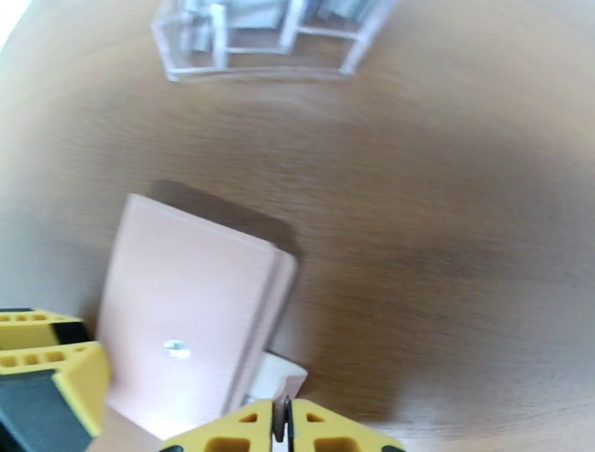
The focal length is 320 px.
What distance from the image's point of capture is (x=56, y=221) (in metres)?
0.155

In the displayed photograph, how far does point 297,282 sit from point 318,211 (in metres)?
0.030

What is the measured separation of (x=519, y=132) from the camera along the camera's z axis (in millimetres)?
112

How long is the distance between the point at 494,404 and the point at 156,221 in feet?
0.575

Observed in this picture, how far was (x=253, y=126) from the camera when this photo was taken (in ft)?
0.439

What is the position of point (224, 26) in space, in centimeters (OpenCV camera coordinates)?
(-3.0, -9.7, 10.9)

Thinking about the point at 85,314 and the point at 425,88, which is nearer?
the point at 425,88

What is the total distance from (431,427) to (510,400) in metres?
0.043

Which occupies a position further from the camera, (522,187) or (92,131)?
(92,131)

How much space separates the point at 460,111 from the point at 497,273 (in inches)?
2.94

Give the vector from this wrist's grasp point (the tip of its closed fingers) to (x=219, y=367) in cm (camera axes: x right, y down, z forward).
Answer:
(-3.1, 0.0, 2.7)

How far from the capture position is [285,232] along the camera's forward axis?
12.9cm

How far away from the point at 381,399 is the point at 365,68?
0.488 feet

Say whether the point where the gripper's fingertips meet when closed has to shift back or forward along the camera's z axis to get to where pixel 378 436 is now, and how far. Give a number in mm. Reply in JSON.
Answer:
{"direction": "back", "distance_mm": 25}

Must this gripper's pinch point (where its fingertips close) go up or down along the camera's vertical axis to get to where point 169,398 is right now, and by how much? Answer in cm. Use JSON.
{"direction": "down", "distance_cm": 1.9}

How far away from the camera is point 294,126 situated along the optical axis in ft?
0.429

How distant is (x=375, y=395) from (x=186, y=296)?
0.089 meters

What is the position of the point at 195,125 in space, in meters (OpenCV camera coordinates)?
(-0.047, -0.059, 0.139)

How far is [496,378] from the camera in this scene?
0.358 feet

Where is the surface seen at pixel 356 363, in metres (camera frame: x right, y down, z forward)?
(0.026, 0.048, 0.121)

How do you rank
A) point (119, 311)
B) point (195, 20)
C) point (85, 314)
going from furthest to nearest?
point (85, 314) → point (119, 311) → point (195, 20)

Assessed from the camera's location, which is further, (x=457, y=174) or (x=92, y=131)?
(x=92, y=131)

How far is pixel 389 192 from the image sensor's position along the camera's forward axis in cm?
12.3

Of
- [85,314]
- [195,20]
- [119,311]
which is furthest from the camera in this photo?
[85,314]

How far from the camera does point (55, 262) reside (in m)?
0.154

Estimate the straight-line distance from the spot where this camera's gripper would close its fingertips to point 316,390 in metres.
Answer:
0.037

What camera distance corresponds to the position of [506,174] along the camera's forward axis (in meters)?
0.113
